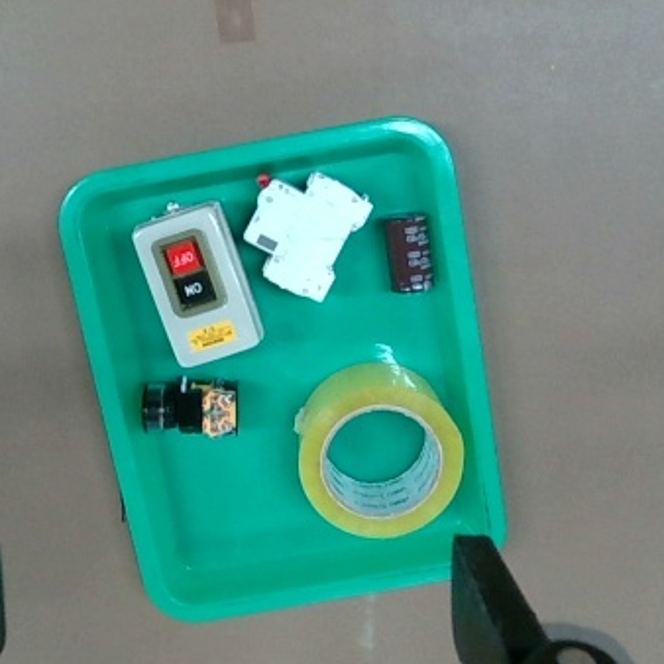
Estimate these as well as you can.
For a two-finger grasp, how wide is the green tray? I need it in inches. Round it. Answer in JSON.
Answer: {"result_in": 10}
